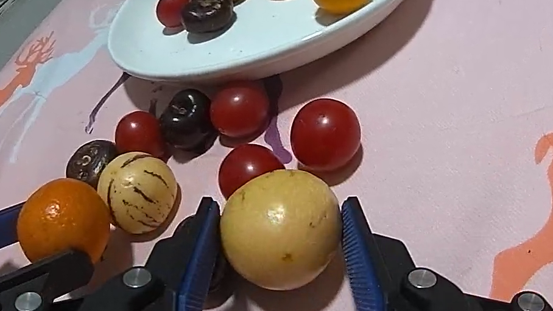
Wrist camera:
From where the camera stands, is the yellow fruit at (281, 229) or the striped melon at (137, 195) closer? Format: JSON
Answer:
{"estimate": "yellow fruit"}
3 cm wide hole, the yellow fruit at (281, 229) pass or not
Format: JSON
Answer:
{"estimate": false}
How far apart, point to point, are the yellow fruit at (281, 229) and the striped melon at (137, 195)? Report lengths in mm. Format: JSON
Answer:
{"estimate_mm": 84}
